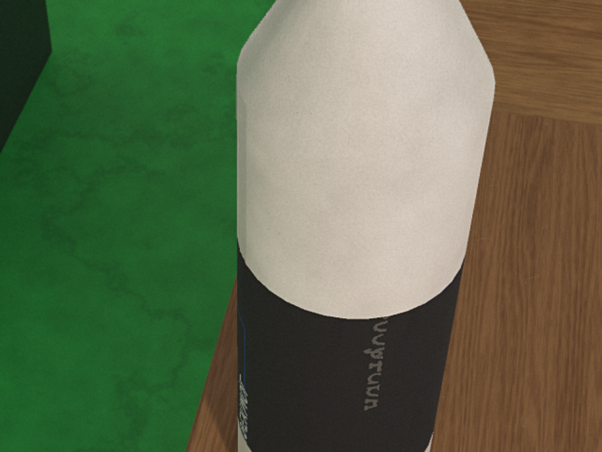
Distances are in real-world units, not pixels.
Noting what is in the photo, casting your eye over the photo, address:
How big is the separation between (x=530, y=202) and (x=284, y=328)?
0.289 meters

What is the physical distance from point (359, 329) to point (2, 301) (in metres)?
1.419

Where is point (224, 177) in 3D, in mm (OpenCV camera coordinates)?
(-118, -74, 2011)

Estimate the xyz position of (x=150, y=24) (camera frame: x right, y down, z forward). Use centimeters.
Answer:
(-26.0, -35.0, 227.1)

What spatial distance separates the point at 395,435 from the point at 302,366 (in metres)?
0.061

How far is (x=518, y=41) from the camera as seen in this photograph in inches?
59.95

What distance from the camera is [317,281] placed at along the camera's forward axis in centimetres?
46.0

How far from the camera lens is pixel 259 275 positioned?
480mm

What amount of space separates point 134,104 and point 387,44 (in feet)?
5.742

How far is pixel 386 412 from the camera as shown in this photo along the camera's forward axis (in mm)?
517

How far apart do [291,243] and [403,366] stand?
3.12 inches

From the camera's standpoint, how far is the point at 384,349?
1.595 ft

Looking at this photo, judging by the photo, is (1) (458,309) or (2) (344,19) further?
(1) (458,309)

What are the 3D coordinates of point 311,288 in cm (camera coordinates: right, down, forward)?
(0.4, 2.2, 46.4)

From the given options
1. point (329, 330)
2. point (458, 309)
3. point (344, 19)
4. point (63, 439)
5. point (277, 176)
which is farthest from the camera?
point (63, 439)

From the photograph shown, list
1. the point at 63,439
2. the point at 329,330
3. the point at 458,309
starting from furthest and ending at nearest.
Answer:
the point at 63,439 > the point at 458,309 > the point at 329,330

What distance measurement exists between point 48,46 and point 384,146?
1842mm

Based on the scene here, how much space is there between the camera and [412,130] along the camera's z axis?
414 millimetres

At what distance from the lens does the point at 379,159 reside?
41.5 centimetres

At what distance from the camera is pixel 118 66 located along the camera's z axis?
7.178ft

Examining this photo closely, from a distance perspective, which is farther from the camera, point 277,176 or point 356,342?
point 356,342

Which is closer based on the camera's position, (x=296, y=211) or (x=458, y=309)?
(x=296, y=211)

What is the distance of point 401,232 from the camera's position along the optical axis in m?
0.441
